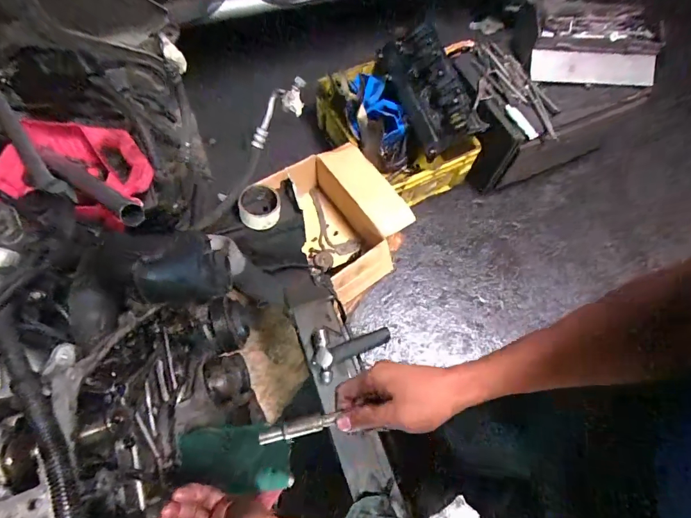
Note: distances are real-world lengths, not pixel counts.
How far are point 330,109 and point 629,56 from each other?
1142mm

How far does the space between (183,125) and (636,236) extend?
1.633 meters

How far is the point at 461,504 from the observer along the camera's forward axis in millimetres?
1141

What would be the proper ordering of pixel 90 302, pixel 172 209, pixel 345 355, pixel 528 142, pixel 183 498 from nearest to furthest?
pixel 183 498 → pixel 90 302 → pixel 172 209 → pixel 345 355 → pixel 528 142

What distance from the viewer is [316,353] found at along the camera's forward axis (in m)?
0.855

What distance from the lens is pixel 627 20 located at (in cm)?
152.1

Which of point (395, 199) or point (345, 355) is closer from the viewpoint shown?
point (345, 355)

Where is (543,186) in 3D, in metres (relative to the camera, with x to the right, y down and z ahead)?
(0.773, -0.281, 1.553)

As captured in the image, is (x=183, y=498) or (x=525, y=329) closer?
(x=183, y=498)

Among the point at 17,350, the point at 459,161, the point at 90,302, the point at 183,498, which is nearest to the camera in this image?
the point at 17,350

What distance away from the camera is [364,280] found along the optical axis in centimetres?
128.6

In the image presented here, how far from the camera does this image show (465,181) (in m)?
1.600

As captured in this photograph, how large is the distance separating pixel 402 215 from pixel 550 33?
92.7 centimetres

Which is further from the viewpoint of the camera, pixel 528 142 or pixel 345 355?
pixel 528 142

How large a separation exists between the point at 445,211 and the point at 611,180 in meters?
0.643

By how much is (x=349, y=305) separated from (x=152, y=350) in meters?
0.894

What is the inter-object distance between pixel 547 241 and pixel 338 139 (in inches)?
35.15

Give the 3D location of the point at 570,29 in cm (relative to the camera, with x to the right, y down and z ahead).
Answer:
(85.1, -86.5, 150.5)

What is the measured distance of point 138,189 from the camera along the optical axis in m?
0.577

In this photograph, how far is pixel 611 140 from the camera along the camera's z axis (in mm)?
1533

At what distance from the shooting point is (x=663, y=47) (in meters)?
1.507

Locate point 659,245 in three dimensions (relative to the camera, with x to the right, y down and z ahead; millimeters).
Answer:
(1207, -50, 1530)

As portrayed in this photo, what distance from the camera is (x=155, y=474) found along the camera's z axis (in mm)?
451
